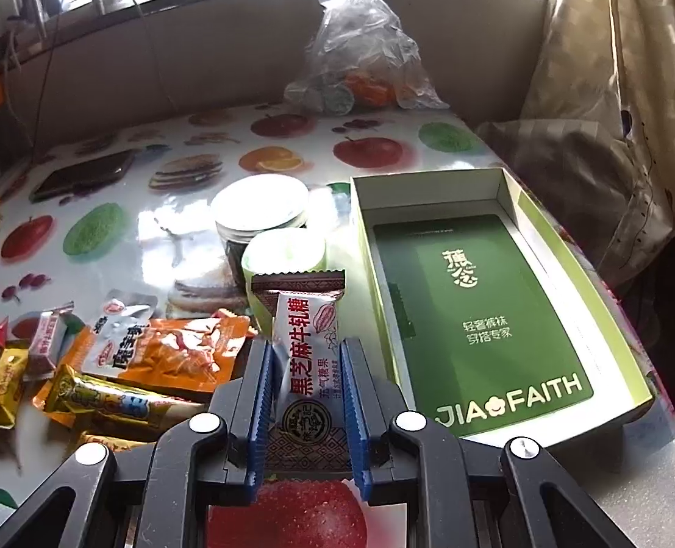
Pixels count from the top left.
What's nearer the camera in this picture, the small white sesame candy packet @ (307, 356) or the open green cardboard box @ (602, 326)?
The small white sesame candy packet is nearer.
distance from camera to the spot at pixel (411, 73)?
It's roughly 44.4 centimetres from the lens.
Depth of the spot at pixel (185, 356) from the viewer?
20.6 centimetres, roughly.
How far is the spot at pixel (586, 84) from where the picture was taken?
Looks like 53.4 centimetres.
What is the depth value of the spot at pixel (224, 436)?
Around 7.6 centimetres.
